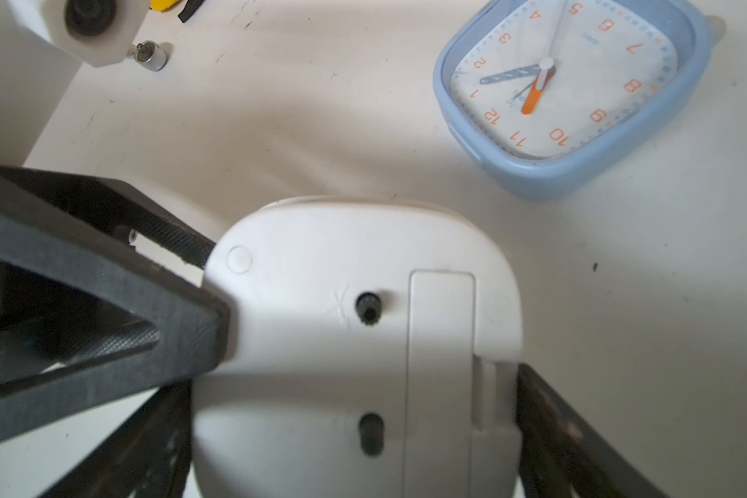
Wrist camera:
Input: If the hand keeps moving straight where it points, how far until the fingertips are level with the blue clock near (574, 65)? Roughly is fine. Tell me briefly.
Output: Roughly 10 cm.
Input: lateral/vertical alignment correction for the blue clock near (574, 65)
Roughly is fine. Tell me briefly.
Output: Needs 10 cm right and 7 cm up to point at the blue clock near (574, 65).
